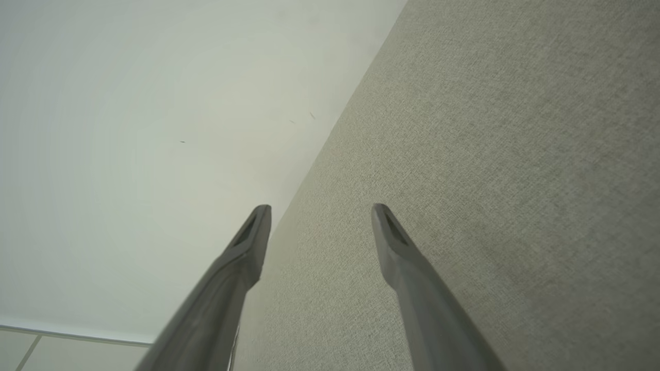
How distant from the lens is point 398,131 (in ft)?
0.76

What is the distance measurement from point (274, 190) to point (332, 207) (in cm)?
40.5

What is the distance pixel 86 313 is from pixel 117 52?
0.94 meters

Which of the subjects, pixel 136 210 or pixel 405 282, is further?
pixel 136 210

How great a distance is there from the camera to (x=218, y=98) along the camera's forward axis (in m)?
0.52

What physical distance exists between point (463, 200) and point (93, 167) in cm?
75.5

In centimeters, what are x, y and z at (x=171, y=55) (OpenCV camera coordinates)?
(-29.4, -24.3, 46.6)

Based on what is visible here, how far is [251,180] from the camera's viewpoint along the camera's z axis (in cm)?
64.1

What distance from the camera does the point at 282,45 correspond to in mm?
482

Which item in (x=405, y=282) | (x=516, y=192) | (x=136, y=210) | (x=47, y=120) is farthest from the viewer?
(x=136, y=210)

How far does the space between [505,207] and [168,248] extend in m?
0.84

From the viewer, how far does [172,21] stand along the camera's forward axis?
436 mm

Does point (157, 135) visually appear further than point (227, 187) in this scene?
No

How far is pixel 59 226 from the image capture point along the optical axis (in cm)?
64.3

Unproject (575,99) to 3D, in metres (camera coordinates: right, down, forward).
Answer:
(0.123, -0.042, 0.119)

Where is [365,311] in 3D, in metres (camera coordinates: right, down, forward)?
(0.029, 0.099, 0.194)

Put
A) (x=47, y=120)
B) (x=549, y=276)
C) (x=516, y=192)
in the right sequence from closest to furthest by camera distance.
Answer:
(x=549, y=276), (x=516, y=192), (x=47, y=120)

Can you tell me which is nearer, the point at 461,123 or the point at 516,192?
the point at 516,192

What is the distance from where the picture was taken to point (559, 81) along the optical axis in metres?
0.13

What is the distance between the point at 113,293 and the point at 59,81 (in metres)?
0.69

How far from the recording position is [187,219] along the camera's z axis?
684 millimetres

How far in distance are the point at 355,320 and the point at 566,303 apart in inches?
5.51

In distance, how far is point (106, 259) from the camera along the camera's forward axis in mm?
726
